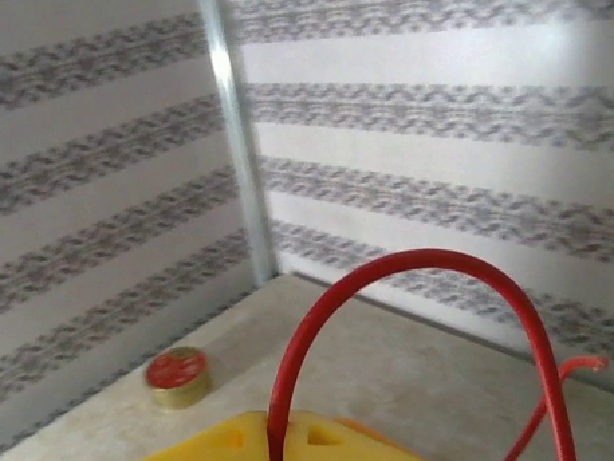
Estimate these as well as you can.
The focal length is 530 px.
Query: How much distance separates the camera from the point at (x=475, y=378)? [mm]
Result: Close to 729 mm.
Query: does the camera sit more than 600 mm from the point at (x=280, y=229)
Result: Yes
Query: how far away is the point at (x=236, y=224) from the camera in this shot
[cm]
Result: 103.0 cm or so.
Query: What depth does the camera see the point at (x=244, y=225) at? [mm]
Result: It's about 1044 mm away.
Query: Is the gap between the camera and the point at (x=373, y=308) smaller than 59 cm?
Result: No
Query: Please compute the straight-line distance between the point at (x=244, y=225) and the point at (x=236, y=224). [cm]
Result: Close to 2.0 cm.
